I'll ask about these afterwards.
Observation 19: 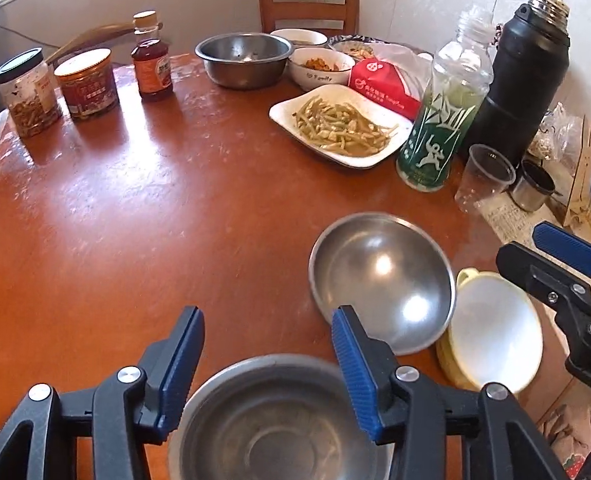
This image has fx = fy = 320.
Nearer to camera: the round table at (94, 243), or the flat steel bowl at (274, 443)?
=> The flat steel bowl.
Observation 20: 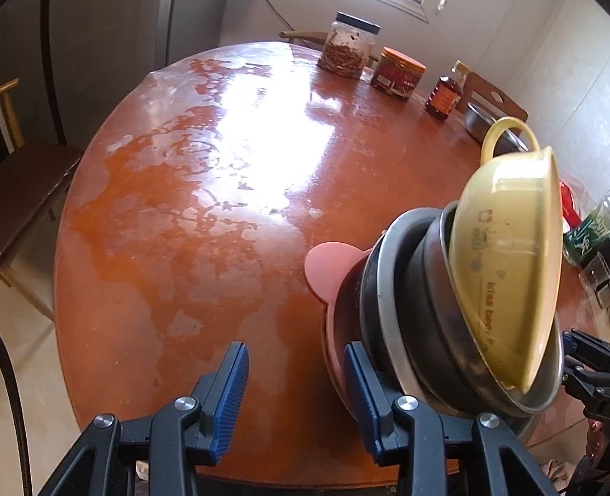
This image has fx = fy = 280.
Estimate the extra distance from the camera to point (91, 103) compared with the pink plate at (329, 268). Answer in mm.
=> 531 mm.
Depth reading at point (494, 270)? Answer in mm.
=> 76 mm.
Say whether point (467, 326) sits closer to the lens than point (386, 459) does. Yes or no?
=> No.
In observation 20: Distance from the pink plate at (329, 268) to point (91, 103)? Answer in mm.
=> 1067 mm.
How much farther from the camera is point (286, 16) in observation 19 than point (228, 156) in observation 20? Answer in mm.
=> 703 mm.
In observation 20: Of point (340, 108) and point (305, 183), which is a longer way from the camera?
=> Point (340, 108).
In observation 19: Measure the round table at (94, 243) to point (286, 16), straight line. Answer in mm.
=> 1081 mm.
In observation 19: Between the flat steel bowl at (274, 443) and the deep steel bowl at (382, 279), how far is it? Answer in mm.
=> 157 mm.
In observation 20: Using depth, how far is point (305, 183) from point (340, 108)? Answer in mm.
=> 213 mm.
